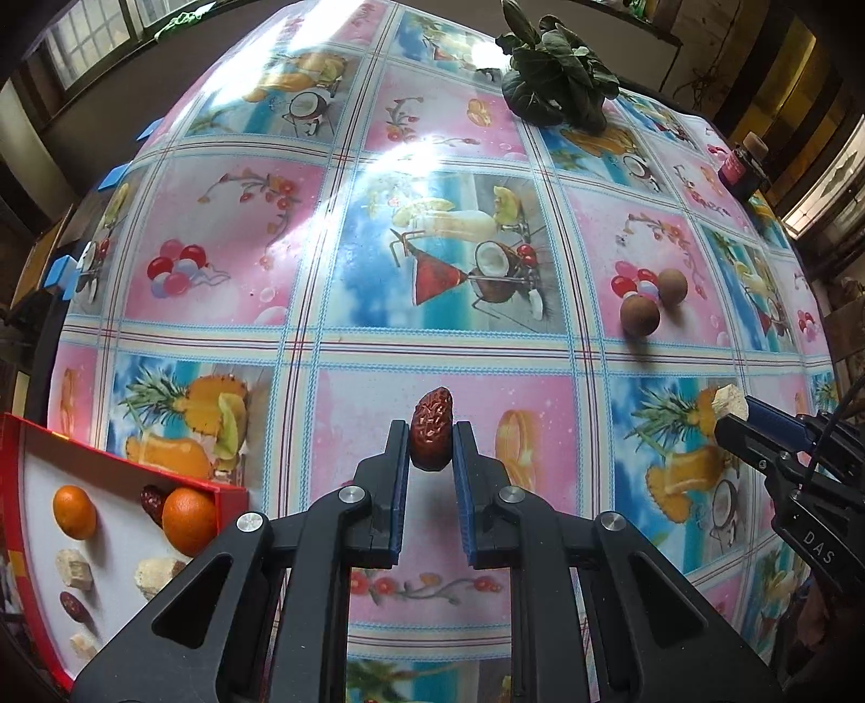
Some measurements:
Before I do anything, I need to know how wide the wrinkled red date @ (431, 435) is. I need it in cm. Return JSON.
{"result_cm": 1.5}
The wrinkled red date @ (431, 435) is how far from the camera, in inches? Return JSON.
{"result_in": 4.6}
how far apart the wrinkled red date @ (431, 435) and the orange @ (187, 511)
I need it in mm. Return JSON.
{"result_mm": 108}
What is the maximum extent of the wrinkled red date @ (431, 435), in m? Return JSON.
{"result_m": 0.030}
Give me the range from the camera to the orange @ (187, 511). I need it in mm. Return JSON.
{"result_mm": 99}
